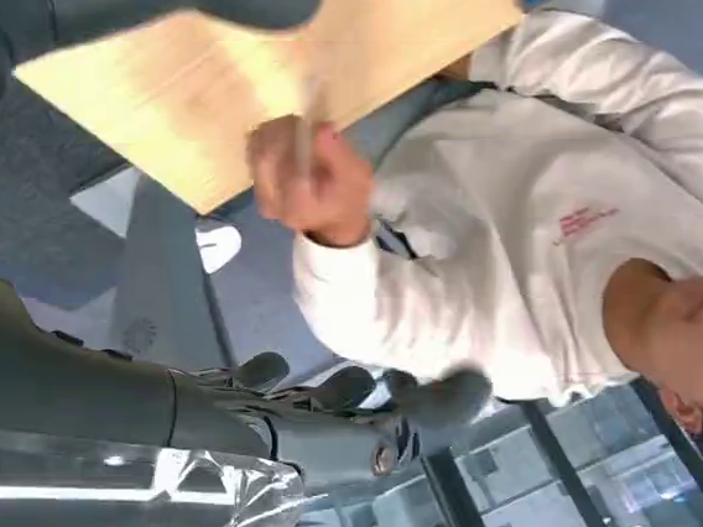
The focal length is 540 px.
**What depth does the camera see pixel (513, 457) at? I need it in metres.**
3.222 m

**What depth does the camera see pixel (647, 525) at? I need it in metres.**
2.837 m

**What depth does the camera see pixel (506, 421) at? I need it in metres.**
3.331 m

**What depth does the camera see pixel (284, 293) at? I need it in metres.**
2.668 m

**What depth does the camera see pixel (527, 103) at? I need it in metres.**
0.702 m

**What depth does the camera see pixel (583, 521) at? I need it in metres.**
2.941 m

